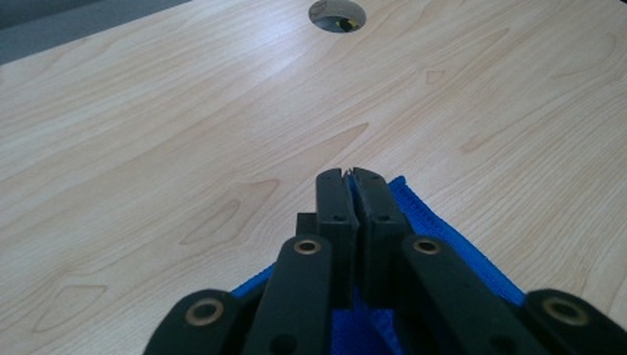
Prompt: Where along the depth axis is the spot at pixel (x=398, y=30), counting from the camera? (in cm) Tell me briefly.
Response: 26.6 cm from the camera.

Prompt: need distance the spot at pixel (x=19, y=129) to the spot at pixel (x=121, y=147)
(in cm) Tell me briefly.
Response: Looks like 6.4 cm.

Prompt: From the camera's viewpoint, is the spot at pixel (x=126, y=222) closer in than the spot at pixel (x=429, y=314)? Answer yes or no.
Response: no

